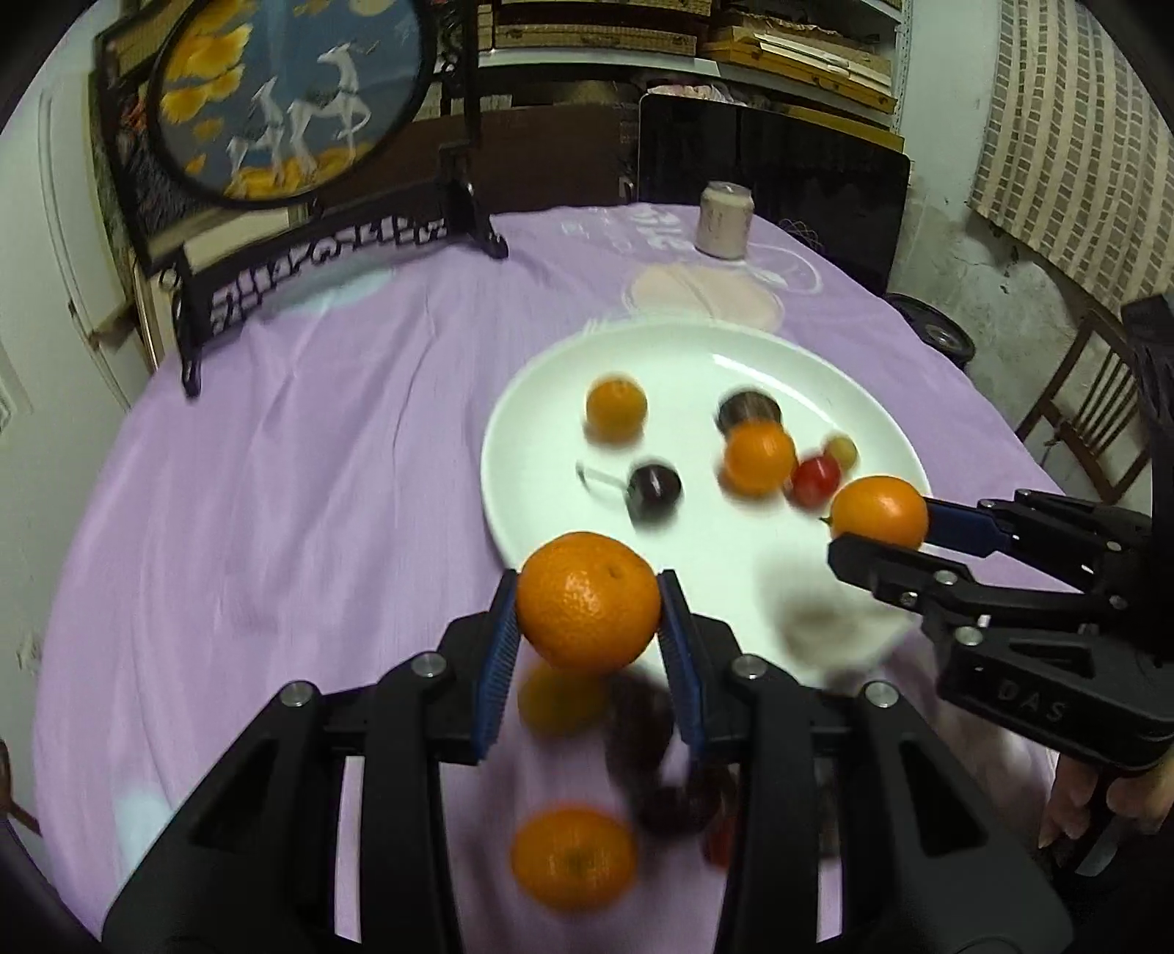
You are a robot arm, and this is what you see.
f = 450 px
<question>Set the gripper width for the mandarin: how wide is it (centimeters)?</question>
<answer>4 centimetres.</answer>
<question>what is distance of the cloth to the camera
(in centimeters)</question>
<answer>13 centimetres.</answer>
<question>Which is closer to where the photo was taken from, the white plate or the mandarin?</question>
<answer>The mandarin.</answer>
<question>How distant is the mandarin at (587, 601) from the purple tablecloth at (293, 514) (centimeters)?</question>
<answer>21 centimetres.</answer>
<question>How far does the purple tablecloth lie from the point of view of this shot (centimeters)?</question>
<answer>22 centimetres.</answer>
